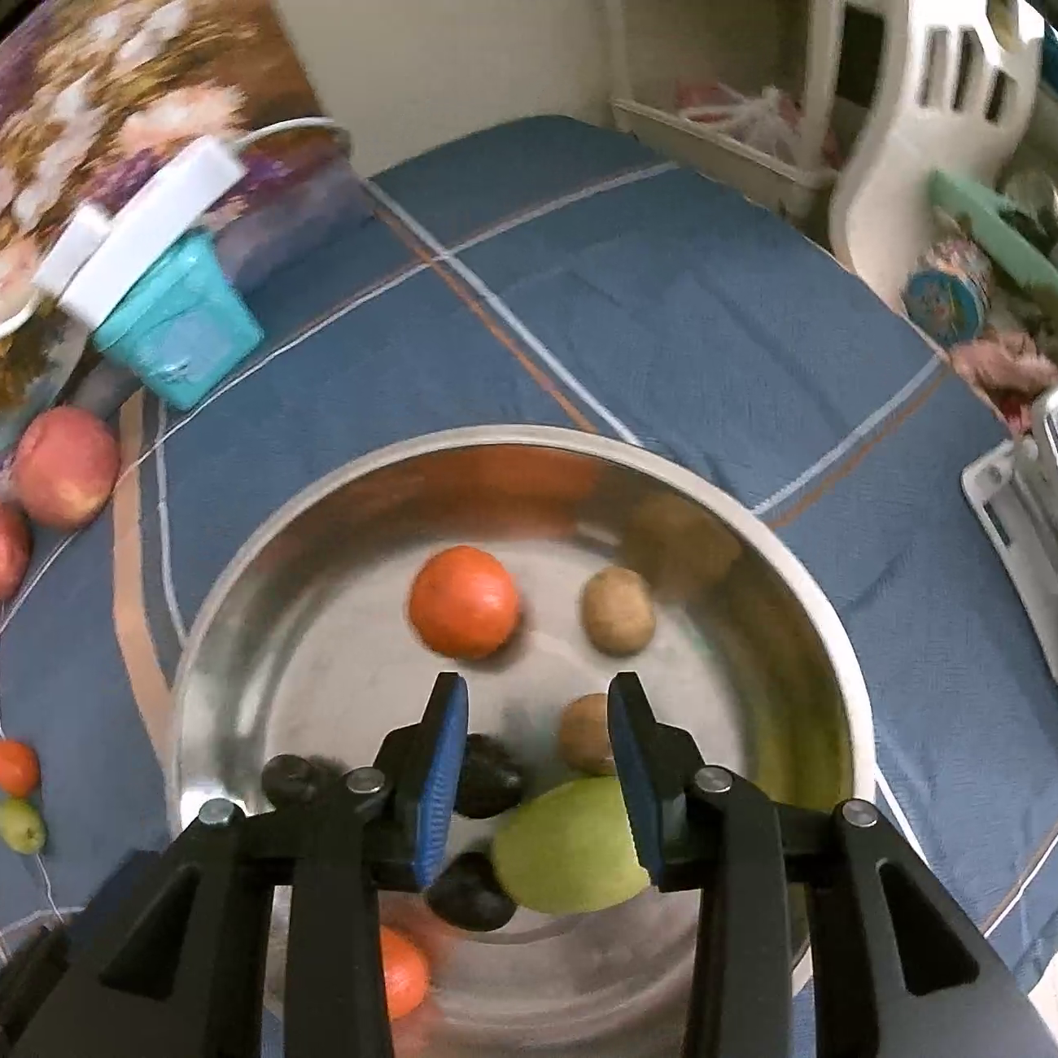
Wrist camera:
Q: If objects in the photo were listed from top to bottom, which of the small brown round fruit at (618, 618) or the green fruit at (565, 854) would come earlier?
a) the green fruit
b) the small brown round fruit
A: b
Q: Would a person facing the camera need to reach to their left to get the bowl at (302, 655)?
a) yes
b) no
A: b
